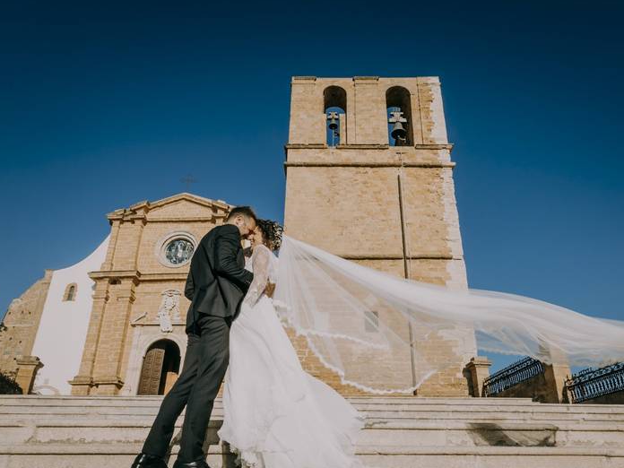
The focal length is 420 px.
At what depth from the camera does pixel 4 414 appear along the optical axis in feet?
18.4

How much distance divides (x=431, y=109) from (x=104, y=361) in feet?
55.8

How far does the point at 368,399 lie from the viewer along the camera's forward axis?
20.1 ft

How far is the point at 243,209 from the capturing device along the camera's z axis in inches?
147

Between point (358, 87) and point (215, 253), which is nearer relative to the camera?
point (215, 253)

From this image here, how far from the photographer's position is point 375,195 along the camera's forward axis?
48.0ft

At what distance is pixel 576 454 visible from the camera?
3.05 m

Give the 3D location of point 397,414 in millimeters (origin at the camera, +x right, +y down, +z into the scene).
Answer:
(1031, 2142, 4908)

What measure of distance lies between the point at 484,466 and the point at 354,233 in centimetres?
1109

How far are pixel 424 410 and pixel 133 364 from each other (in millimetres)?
16323

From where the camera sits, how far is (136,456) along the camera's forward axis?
3.09m

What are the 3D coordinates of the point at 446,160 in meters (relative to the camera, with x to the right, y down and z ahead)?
(4.94, -2.71, 15.03)

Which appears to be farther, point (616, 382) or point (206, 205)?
point (206, 205)

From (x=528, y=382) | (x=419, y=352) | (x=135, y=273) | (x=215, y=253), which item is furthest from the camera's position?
(x=135, y=273)

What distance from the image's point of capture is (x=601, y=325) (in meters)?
3.37

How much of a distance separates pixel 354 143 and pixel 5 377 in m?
13.6

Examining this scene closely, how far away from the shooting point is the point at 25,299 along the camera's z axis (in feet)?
90.2

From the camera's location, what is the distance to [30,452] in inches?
131

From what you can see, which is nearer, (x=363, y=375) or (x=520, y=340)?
(x=520, y=340)

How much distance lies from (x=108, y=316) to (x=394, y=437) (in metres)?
18.9

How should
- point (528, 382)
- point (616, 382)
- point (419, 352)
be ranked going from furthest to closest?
point (528, 382) > point (616, 382) > point (419, 352)

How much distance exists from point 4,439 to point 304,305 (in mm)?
2905

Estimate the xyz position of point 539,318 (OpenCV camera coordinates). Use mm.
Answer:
(1998, 740, 3498)
